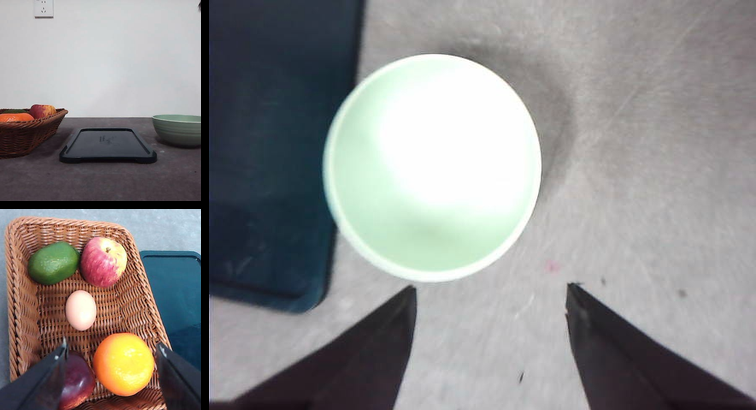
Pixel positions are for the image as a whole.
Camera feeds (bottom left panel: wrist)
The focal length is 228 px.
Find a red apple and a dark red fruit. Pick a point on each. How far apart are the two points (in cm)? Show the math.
Red apple: pixel (103, 261), depth ≈ 32.7 cm
Dark red fruit: pixel (76, 382), depth ≈ 24.8 cm
Difference in the image plane ≈ 14.5 cm
Depth difference = 32.7 - 24.8 = 7.9 cm
Total distance = √(difference in the image plane² + depth difference²) = √(14.5² + 7.9²) = 16.5 cm
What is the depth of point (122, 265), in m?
0.344
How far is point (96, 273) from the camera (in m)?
0.338
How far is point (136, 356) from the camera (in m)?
0.281
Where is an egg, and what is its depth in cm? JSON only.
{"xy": [81, 310], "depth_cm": 31.3}
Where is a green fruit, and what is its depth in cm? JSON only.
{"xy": [54, 262], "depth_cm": 31.9}
